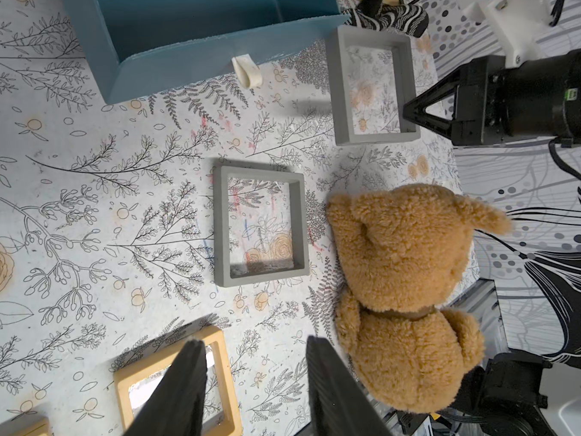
(1) To get to the grey box at column 225, row 172 in this view, which way must the brown teddy bear slide, left or right?
Solution: Left.
(2) Advancing 34 centimeters: do the gripper fingertips pass the brown teddy bear? (yes/no)
Solution: Yes.
